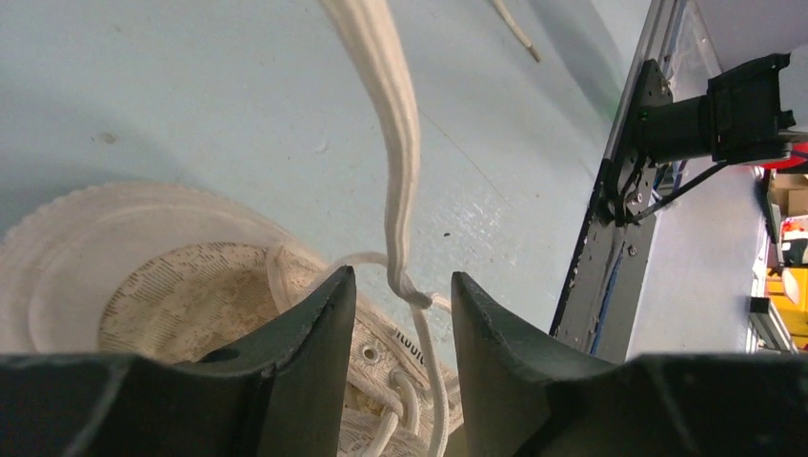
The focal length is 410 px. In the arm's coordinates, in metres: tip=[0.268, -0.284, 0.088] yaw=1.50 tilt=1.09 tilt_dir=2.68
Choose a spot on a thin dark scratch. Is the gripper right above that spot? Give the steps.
Thin dark scratch: pixel (430, 119)
Where the gripper would land: (306, 272)
Offset right in the image ≈ 0.085 m
Offset up in the image ≈ 0.101 m
Image right, in the arm's axes = (cos(yaw), sin(yaw)) = (cos(1.50), sin(1.50)) = (0.071, 0.997)
Image up, in the arm's axes = (-sin(yaw), cos(yaw)) = (-0.997, 0.071)
Move = offset right · image right + offset up · image up = 0.085 · (0.071, 0.997) + 0.101 · (-0.997, 0.071) = (-0.095, 0.092) m
New position = tip + move = (0.268, -0.284) + (-0.095, 0.092) = (0.173, -0.192) m
Length of the move = √((-0.095)² + 0.092²) = 0.132 m
Lined up (within 0.02 m)? 0.132 ≥ 0.02, so no
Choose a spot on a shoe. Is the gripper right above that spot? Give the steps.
Shoe: pixel (150, 270)
Where the gripper would land: (306, 272)
Offset right in the image ≈ -0.075 m
Offset up in the image ≈ 0.003 m
Image right, in the arm's axes = (cos(yaw), sin(yaw)) = (cos(1.50), sin(1.50)) = (0.071, 0.997)
Image up, in the arm's axes = (-sin(yaw), cos(yaw)) = (-0.997, 0.071)
Move = offset right · image right + offset up · image up = -0.075 · (0.071, 0.997) + 0.003 · (-0.997, 0.071) = (-0.008, -0.075) m
New position = tip + move = (0.268, -0.284) + (-0.008, -0.075) = (0.260, -0.359) m
Length of the move = √((-0.008)² + (-0.075)²) = 0.075 m
Lined up (within 0.02 m)? 0.075 ≥ 0.02, so no
